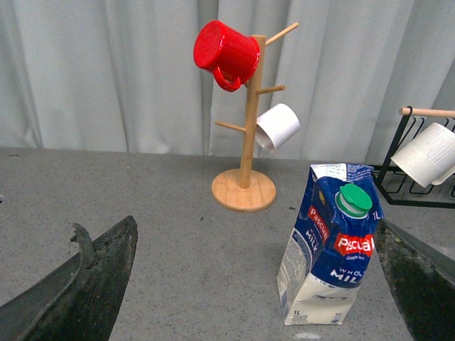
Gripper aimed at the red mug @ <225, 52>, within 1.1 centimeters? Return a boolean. false
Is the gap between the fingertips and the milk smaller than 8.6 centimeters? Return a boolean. false
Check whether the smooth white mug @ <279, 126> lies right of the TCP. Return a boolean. true
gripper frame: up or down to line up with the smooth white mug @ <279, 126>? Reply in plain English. Shift down.
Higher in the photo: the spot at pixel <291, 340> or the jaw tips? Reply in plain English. The jaw tips are higher in the photo.
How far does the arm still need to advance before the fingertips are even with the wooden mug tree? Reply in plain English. About 39.7 centimeters.
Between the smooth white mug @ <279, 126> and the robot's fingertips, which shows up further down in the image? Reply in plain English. In the image, the robot's fingertips appear further down.
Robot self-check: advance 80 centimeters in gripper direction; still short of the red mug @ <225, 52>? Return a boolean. false
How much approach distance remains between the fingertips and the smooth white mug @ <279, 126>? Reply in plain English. The smooth white mug @ <279, 126>: 39.4 centimeters.
